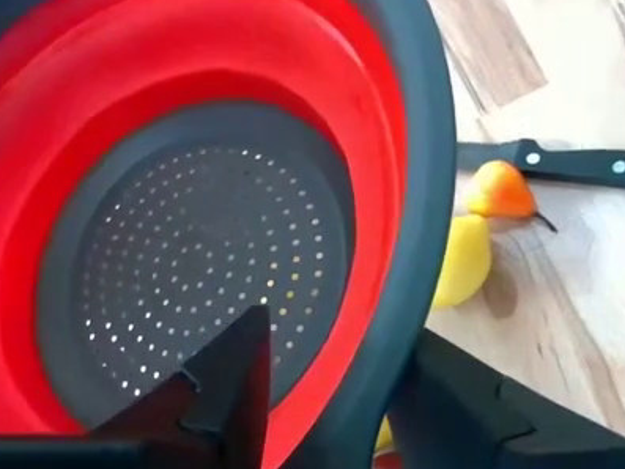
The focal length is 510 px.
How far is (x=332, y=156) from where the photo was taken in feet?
0.537

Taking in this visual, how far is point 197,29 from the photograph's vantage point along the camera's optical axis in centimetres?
17.8

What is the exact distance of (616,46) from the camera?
28.5 cm

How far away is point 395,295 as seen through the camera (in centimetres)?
8.7

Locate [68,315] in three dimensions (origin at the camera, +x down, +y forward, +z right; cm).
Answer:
(3.0, 18.2, -9.0)

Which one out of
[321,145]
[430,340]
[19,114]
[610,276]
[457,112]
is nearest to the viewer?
[430,340]

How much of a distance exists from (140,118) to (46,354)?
95mm

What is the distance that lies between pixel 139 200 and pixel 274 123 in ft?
0.194

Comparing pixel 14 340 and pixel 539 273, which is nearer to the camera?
pixel 14 340

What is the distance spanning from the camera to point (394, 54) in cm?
10.8

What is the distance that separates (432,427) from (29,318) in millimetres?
164

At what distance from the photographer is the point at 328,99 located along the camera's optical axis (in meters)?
0.156

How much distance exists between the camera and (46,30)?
0.184 meters

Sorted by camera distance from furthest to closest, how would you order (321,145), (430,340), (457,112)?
(457,112) > (321,145) > (430,340)

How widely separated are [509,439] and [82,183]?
7.24 inches

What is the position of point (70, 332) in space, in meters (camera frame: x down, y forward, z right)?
(0.036, 0.180, -0.089)

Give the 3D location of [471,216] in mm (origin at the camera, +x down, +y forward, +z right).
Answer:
(-9, 272, 83)

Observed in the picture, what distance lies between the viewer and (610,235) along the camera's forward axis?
0.262m

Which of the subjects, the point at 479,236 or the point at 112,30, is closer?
the point at 112,30

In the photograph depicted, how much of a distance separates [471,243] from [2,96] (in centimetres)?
21.9

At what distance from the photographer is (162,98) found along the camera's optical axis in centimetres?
19.1

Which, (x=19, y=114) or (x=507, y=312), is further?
(x=507, y=312)

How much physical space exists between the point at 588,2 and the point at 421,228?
0.918 ft
